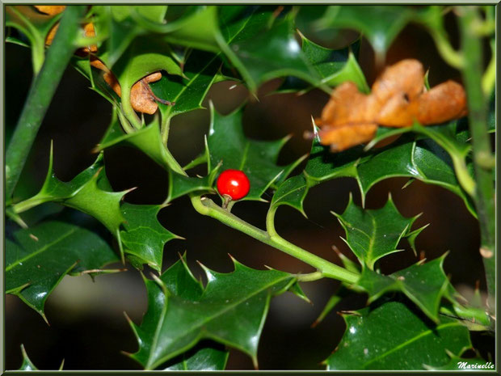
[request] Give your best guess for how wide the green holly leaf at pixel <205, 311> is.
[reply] About 38 millimetres
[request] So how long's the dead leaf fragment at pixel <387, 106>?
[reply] About 40 millimetres
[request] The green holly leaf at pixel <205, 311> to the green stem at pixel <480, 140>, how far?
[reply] About 93 millimetres
